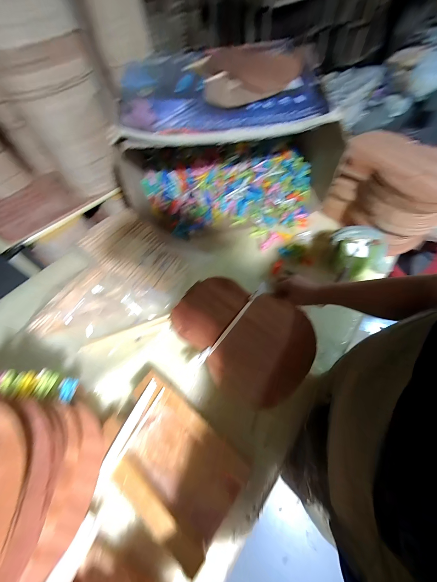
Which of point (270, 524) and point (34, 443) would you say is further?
point (270, 524)

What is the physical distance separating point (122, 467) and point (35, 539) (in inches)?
5.21

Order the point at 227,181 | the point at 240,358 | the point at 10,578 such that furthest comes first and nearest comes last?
the point at 227,181 → the point at 240,358 → the point at 10,578

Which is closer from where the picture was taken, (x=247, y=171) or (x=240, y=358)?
(x=240, y=358)

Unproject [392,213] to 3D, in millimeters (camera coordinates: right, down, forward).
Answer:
(438, -196, 563)

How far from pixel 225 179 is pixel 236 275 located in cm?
40.0

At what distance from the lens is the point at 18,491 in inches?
10.77

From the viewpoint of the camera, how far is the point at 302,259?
66.3 cm

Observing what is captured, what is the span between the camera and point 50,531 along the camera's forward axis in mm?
332

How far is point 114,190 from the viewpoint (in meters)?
0.855

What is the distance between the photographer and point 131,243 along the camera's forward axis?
63.5 centimetres

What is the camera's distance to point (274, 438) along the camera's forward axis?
460 mm

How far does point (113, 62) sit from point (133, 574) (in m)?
1.269

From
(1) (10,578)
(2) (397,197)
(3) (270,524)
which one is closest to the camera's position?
(1) (10,578)

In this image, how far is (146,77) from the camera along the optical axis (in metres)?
0.636

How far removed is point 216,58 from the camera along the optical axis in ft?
2.330

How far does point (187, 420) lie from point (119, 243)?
1.578 ft

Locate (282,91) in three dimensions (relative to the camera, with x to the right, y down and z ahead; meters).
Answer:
(0.168, -0.525, 0.586)

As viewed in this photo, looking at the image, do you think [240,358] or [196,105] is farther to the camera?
[196,105]

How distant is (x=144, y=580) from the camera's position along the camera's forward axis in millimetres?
350

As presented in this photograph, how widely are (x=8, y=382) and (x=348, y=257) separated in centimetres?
73.2

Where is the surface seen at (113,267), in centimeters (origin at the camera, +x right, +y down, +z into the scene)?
(-29.3, -6.7, 62.6)

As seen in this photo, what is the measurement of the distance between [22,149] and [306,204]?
112.8cm
